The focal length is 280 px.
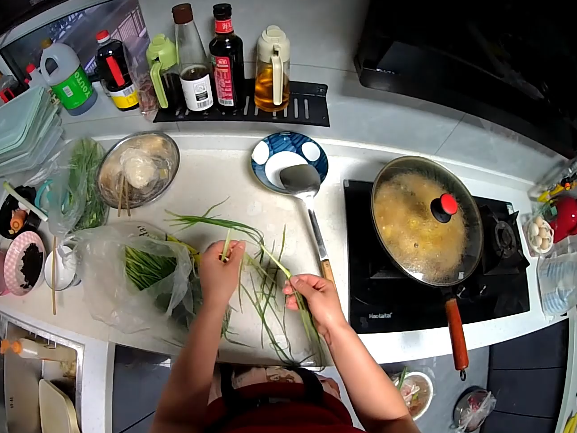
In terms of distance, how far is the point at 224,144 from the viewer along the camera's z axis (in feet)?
2.595

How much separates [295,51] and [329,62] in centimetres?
8.0

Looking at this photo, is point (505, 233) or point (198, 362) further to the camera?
point (505, 233)

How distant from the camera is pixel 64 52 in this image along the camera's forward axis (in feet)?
1.524

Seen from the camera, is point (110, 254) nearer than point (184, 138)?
Yes

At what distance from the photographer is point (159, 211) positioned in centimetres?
71.3

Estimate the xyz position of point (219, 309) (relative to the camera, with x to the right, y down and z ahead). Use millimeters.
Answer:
(-103, 143, 396)

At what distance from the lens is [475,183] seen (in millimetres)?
879

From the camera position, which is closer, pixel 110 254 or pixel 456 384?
pixel 110 254

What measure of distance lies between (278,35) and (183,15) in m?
0.181

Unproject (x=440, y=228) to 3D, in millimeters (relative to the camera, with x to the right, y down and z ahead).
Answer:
(342, 24, 549)

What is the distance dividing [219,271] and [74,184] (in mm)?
582

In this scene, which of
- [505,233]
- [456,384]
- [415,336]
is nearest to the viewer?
[415,336]

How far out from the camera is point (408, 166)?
0.631m

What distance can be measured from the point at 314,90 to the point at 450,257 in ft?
1.648

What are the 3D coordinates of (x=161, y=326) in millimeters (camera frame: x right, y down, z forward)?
(-251, 220, 478)

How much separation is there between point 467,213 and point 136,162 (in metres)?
0.916

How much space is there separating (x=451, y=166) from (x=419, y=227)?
18.03 inches

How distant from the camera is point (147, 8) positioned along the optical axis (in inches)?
14.54

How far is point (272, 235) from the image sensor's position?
2.357ft

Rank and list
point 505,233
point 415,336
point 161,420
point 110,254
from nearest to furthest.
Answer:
point 161,420 < point 110,254 < point 415,336 < point 505,233

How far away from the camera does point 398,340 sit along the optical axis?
0.644 meters

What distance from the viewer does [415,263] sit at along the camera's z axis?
53.2 centimetres
